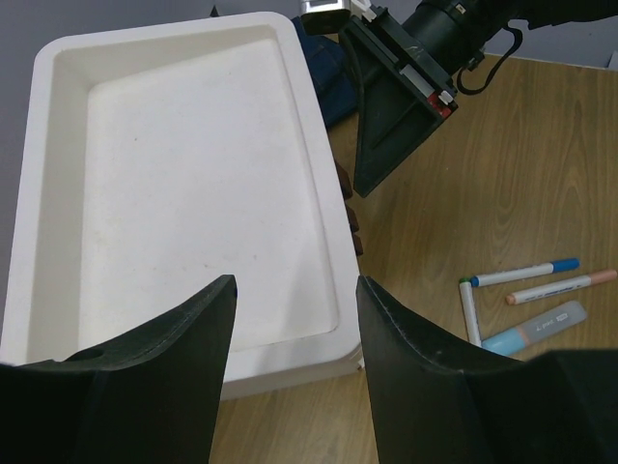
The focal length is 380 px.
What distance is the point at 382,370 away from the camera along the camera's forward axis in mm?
96

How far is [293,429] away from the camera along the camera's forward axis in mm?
418

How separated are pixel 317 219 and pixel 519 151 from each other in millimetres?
390

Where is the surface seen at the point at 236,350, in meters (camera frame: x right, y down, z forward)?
(-0.044, 0.066, 0.220)

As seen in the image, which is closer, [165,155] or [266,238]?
[266,238]

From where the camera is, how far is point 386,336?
9.2cm

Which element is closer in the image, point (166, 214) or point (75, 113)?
point (166, 214)

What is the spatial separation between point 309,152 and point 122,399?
0.209 m

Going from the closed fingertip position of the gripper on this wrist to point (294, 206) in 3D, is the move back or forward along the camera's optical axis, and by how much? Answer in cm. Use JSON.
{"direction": "forward", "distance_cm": 10.1}

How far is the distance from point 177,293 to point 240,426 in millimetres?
261

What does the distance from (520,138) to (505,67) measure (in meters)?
0.126

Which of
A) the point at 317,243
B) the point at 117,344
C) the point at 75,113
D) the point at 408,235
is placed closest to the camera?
the point at 117,344

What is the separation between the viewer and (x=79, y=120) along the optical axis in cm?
28.3

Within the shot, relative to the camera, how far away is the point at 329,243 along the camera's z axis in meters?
0.225

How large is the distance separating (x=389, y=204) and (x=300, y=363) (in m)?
0.340

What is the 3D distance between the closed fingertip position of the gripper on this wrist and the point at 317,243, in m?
0.091

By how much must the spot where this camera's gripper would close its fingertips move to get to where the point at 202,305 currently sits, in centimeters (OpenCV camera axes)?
(-2.5, 0.1, -4.1)

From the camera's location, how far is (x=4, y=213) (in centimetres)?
43.2

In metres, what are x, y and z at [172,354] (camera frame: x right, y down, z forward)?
(-0.030, 0.025, 0.081)

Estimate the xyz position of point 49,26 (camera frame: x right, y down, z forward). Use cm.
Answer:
(-30.4, -24.4, 43.5)

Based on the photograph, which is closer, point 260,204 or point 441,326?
point 260,204

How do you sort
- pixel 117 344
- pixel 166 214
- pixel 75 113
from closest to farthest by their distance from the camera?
1. pixel 117 344
2. pixel 166 214
3. pixel 75 113

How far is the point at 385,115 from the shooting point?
28.1cm

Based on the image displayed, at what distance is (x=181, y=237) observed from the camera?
25.1cm

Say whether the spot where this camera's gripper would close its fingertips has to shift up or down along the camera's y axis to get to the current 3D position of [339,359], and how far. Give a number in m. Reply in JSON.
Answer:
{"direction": "down", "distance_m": 0.045}

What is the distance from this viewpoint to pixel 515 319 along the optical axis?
0.427 metres

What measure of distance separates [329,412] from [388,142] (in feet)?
0.987
